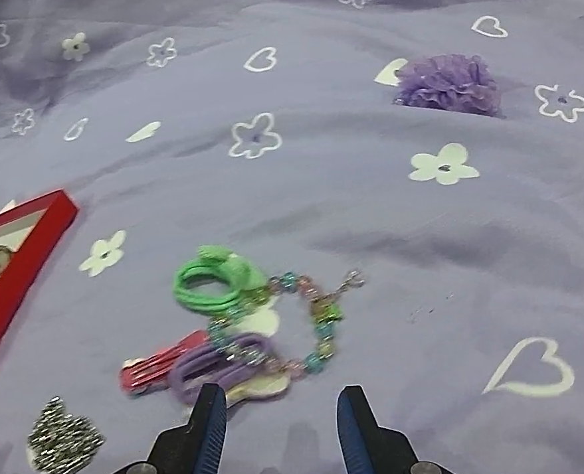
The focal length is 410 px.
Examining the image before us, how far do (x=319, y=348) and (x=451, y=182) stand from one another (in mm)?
123

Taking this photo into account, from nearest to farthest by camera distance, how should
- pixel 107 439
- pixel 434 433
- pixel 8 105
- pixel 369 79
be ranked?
pixel 434 433
pixel 107 439
pixel 369 79
pixel 8 105

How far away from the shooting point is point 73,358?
22.3 cm

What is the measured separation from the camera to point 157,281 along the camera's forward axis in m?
0.246

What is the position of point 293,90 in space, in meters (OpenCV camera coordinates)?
(0.003, -0.134, 0.356)

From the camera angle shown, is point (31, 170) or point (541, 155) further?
point (31, 170)

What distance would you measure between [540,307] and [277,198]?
16.7 centimetres

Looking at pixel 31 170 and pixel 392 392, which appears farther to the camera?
pixel 31 170

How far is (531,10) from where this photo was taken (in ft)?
1.103

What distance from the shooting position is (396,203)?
22.3 cm

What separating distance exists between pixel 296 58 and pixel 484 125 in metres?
0.219

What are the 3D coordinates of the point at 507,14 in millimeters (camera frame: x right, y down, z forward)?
(230, -246, 348)

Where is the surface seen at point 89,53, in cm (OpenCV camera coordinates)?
(-27.4, -26.4, 47.7)

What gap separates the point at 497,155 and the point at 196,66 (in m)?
0.345

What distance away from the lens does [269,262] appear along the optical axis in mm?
225

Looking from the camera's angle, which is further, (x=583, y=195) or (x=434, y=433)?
(x=583, y=195)

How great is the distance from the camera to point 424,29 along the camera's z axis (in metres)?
0.363

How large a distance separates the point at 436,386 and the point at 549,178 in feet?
0.456

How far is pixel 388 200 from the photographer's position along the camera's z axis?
228mm

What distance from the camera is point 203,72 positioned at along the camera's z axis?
0.424 meters

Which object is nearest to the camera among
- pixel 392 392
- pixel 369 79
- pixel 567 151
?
pixel 392 392

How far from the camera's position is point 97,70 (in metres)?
0.481

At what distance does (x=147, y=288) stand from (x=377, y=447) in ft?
0.645
